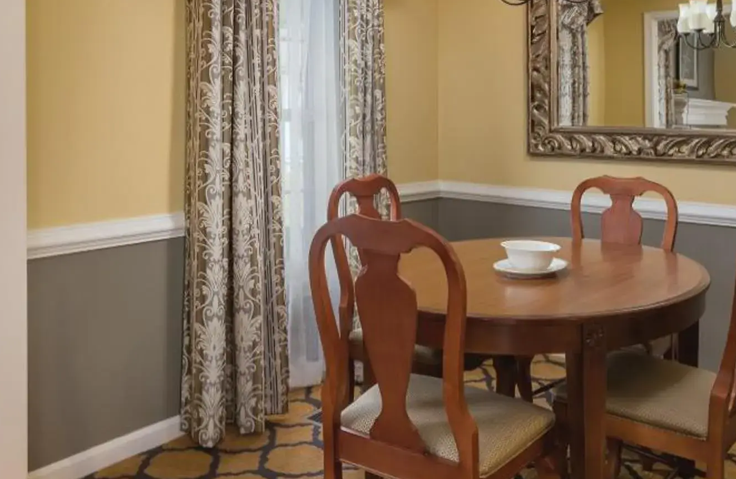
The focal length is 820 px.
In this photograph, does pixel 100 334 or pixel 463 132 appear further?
pixel 463 132

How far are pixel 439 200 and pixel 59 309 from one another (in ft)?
8.83

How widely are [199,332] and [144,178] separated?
66cm

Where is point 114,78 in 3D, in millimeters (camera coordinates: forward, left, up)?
(2921, 953, 604)

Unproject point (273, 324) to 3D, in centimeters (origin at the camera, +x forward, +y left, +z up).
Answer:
(366, 43, -37)

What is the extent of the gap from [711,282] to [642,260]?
588 millimetres

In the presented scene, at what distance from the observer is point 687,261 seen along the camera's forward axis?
313cm

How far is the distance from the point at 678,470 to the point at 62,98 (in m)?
2.39

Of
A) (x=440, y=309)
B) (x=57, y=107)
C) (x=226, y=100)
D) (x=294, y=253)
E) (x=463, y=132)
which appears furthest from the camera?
(x=463, y=132)

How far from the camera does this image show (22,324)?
7.30 ft

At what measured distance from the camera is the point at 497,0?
15.2 feet

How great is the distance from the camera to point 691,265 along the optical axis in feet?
10.1

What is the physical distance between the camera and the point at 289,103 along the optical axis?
381 centimetres

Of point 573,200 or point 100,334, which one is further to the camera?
point 573,200

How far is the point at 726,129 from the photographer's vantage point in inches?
162

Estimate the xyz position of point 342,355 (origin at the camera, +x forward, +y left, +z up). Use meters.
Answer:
(2.31, 0.08, -0.31)

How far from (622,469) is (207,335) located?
161 centimetres

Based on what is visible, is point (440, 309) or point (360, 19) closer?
point (440, 309)

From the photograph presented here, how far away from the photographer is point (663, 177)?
4.31 m

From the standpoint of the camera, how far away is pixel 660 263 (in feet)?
10.1

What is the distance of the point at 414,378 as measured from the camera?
8.56ft

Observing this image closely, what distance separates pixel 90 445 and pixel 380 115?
2.16 m

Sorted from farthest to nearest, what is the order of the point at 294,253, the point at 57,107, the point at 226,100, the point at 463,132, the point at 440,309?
the point at 463,132 → the point at 294,253 → the point at 226,100 → the point at 57,107 → the point at 440,309
